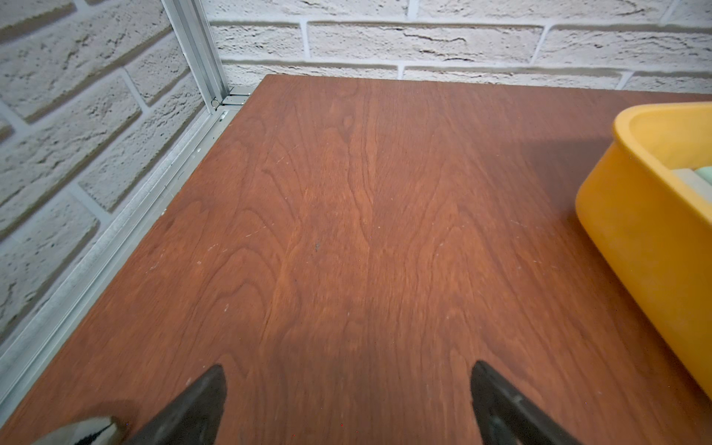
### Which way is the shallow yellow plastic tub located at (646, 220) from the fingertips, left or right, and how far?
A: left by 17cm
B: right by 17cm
B

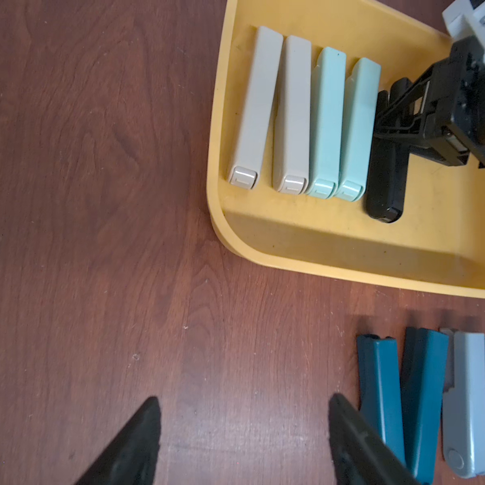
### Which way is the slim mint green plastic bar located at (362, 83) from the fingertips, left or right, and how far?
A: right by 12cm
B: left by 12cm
A

